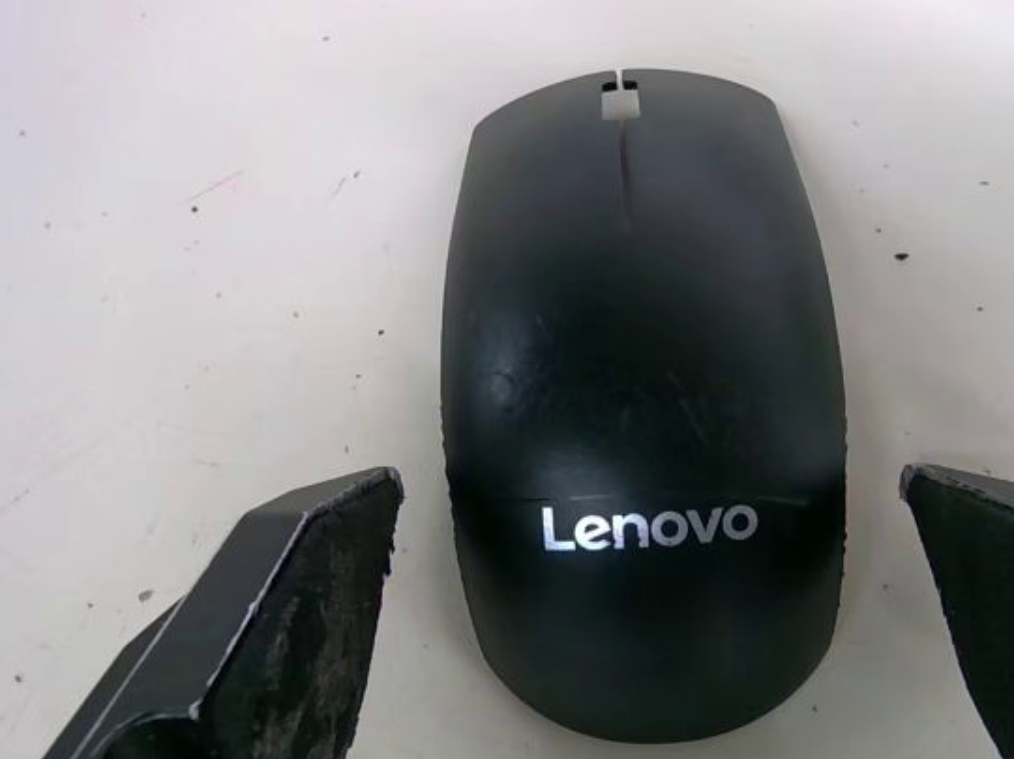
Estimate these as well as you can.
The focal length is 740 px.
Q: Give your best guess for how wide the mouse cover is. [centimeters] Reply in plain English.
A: Edge to edge, the mouse cover spans 5.4 centimetres.
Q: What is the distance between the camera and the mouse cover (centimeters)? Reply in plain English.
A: From the look of it, the mouse cover is 9.2 centimetres from the camera.
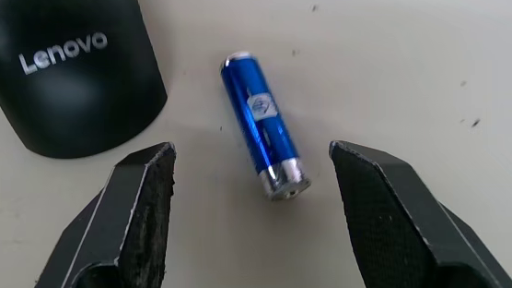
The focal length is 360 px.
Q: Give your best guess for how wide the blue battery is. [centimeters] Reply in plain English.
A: Edge to edge, the blue battery spans 1.3 centimetres.
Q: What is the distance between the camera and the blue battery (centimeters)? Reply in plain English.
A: From the look of it, the blue battery is 11.1 centimetres from the camera.
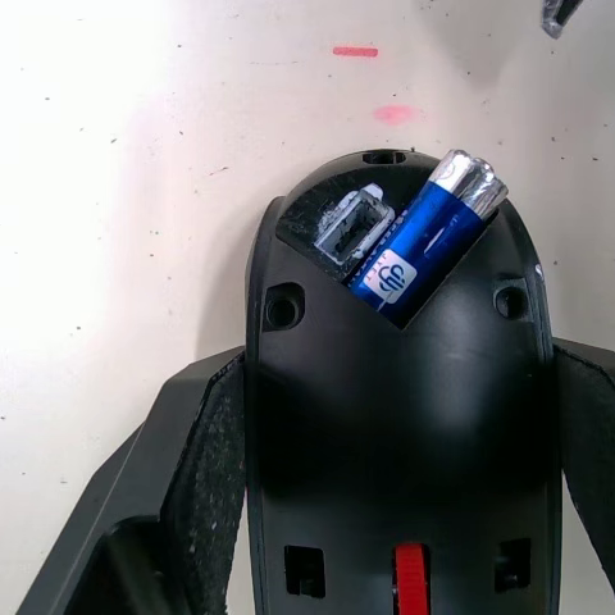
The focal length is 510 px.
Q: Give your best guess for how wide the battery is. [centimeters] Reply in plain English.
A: Edge to edge, the battery spans 1.2 centimetres.
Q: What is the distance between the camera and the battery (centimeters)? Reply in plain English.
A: From the look of it, the battery is 8.4 centimetres from the camera.
